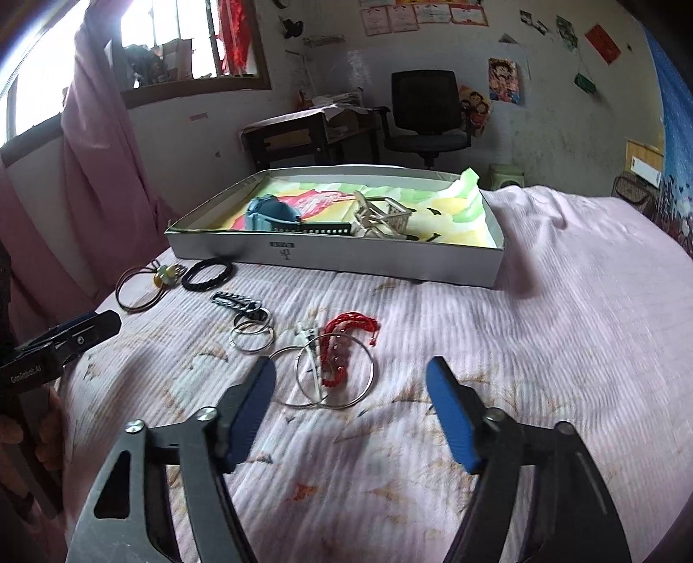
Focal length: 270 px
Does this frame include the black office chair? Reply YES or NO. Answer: YES.
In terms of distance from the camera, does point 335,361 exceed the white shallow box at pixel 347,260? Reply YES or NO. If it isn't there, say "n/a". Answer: NO.
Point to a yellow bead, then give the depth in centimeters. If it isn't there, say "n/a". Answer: 170,272, 22 cm
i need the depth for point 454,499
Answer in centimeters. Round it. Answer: Point 454,499 sits about 8 cm away.
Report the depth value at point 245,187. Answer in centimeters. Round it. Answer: Estimated at 39 cm.
